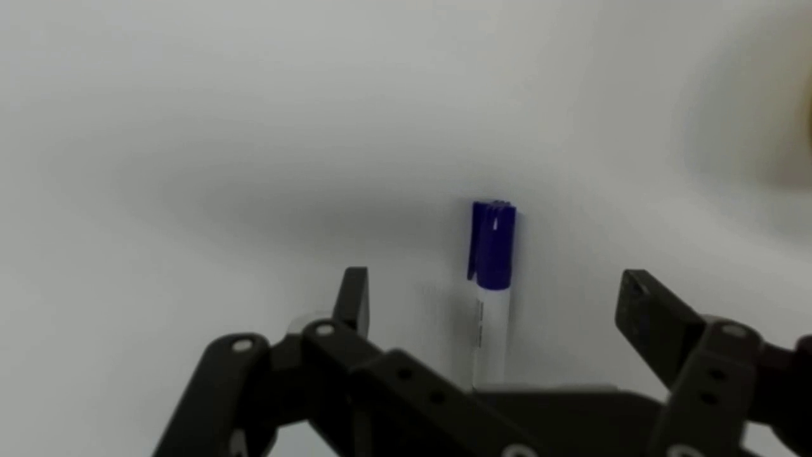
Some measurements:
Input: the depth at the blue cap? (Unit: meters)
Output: 0.201 m
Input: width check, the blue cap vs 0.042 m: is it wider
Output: no
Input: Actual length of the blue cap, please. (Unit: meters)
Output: 0.039 m
